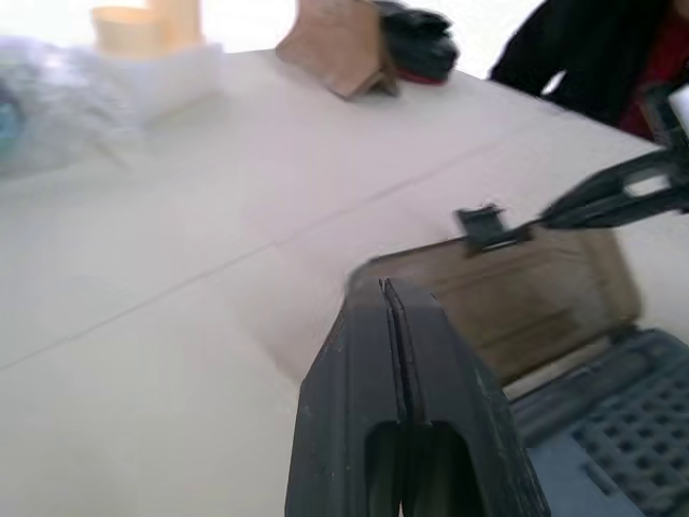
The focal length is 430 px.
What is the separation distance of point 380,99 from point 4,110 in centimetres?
41.2

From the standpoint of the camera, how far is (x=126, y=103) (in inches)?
15.44

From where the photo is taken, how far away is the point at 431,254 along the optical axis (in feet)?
0.77

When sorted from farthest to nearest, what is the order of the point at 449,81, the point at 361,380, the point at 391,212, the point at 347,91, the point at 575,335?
the point at 449,81
the point at 347,91
the point at 391,212
the point at 575,335
the point at 361,380

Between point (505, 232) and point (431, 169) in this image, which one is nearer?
point (505, 232)

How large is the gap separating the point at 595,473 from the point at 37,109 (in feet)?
1.52

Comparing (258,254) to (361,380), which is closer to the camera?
(361,380)

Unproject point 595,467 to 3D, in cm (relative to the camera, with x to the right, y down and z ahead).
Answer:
(11.6, 9.7, 19.5)

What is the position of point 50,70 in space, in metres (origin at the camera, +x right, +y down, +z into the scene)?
(-0.280, -0.181, 0.397)

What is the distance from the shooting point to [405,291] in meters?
0.08

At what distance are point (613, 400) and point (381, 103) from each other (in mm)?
448

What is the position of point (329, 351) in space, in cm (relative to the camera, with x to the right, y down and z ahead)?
(-0.2, 1.5, 7.0)

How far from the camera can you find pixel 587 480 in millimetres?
190

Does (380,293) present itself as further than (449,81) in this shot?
No

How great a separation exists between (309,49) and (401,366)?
61.4cm

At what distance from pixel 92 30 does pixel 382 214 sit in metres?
0.32

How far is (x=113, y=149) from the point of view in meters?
0.38

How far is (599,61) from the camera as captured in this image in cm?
78.7

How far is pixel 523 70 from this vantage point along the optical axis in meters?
0.88

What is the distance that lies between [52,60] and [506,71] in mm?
843

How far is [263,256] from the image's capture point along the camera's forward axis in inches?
11.46

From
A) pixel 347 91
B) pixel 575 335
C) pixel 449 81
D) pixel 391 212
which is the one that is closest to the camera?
pixel 575 335

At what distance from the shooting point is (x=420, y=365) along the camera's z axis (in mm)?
65
